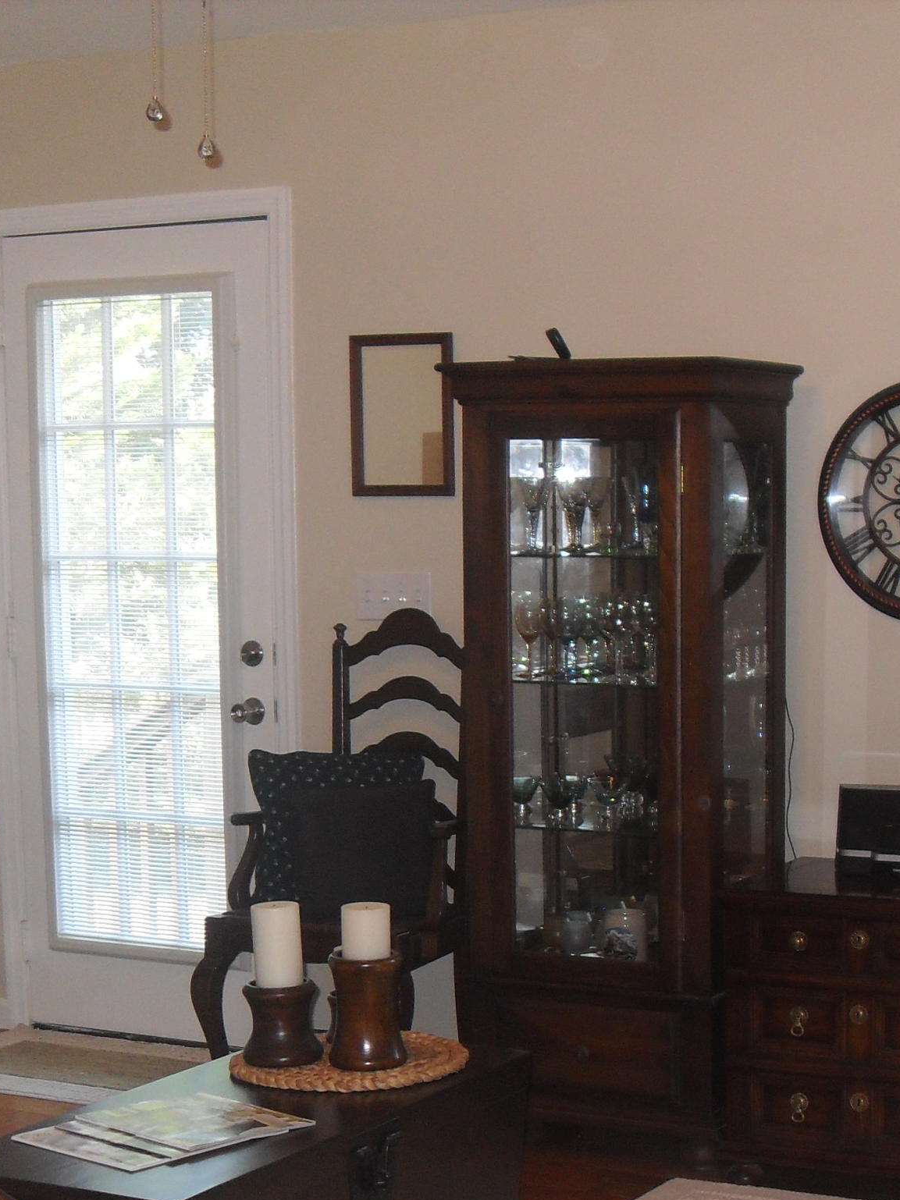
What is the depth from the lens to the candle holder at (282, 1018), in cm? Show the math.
Edges: (281, 986), (281, 1068)
Physical span across the view ≈ 13.2 cm
Span in pixels = 1068 − 986 = 82 px
Focal length ≈ 2300 px
Distance = focal length × physical span / span in pixels = 2300 × 13.2 / 82 = 370.2 cm
